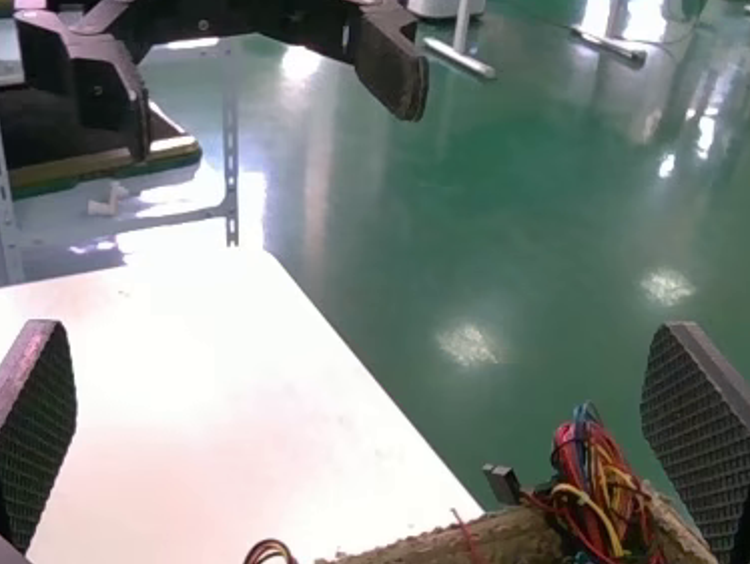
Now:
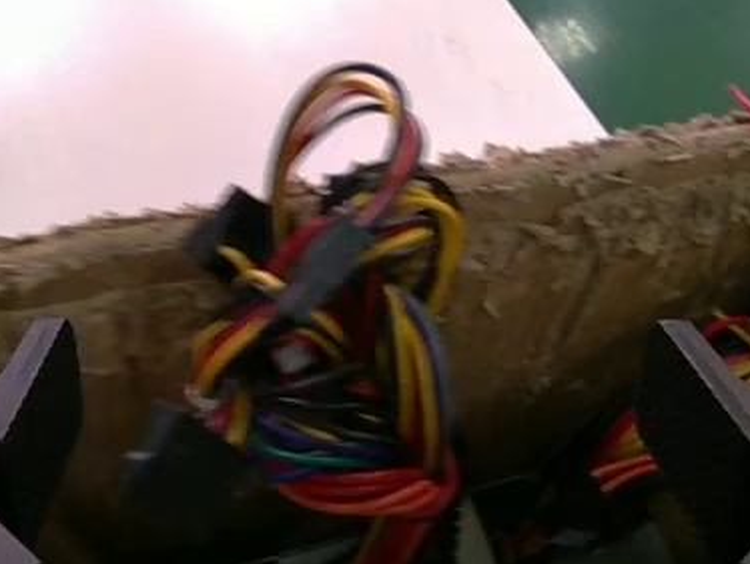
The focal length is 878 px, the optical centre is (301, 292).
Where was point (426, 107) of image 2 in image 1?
[326, 474]
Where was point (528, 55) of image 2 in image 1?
[396, 427]
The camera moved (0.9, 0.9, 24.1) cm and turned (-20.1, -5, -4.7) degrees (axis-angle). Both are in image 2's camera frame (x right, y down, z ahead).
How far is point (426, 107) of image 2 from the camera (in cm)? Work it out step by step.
In image 1: (326, 474)
Lens distortion: small
Without the rotation = (326, 474) rotated by (20.1, 5, 4.7) degrees = (401, 167)
Disparity in y = 167 − 107 = 60 px
Pixels from centre = 167 − 292 = -125 px
Depth = (focal length × move down − pixels from centre × move ahead) / disparity = (878 × 0.9 − (-125) × 24.1) / 60 = (790.2 − (-3012.5)) / 60 = 3802.7 / 60 = 63.4 cm
